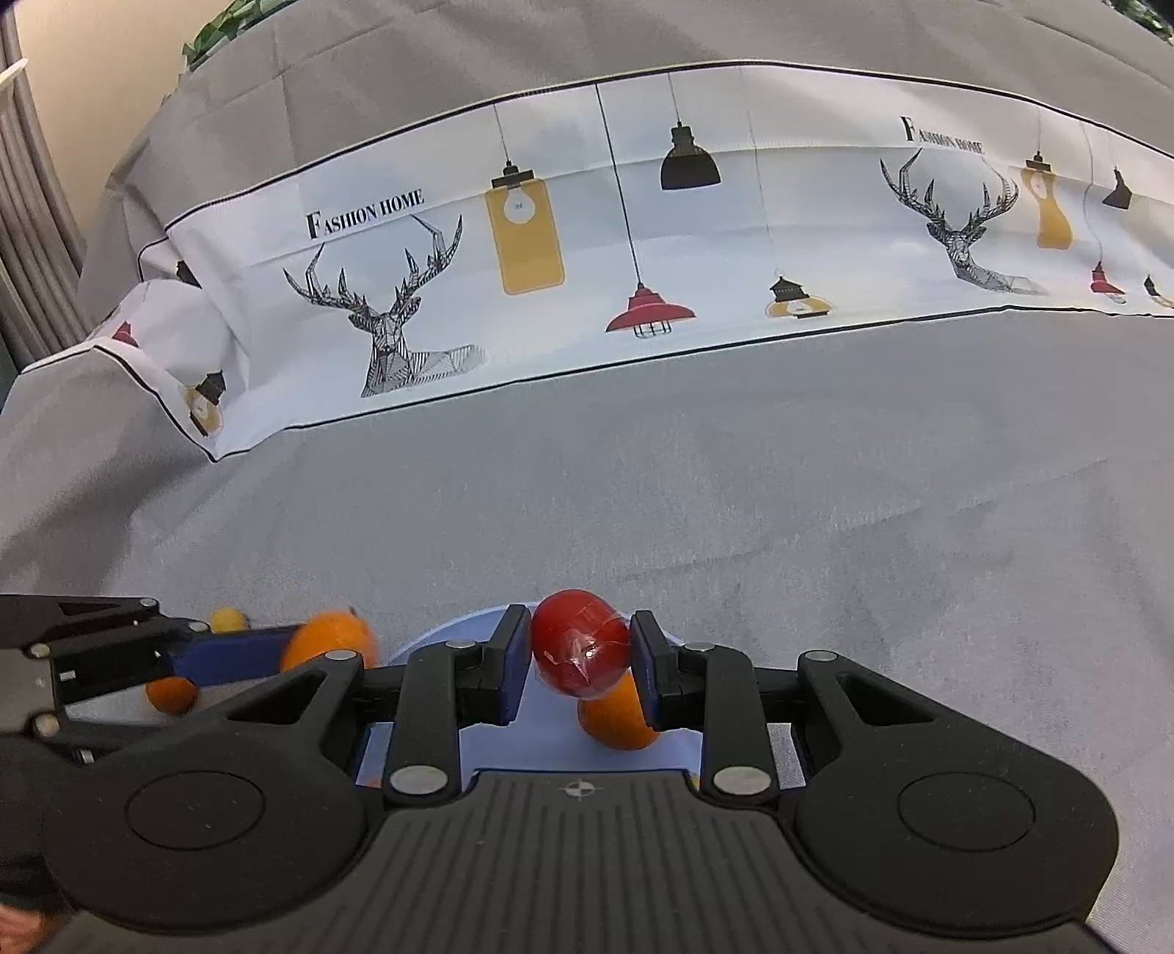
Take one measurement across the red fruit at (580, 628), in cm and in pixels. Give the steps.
Real span ≈ 2.9 cm
Opposite edges: (580, 590), (580, 698)
Span in the image = 698 - 590 = 108 px
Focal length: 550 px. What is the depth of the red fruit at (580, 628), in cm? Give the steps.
Distance from the camera = focal length * real span / span in the image = 550 * 2.9 / 108 = 14.8 cm
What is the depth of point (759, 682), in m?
0.09
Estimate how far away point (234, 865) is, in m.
0.04
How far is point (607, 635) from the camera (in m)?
0.14
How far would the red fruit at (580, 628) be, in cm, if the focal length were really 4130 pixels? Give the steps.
Distance from the camera = focal length * real span / span in the image = 4130 * 2.9 / 108 = 110.9 cm
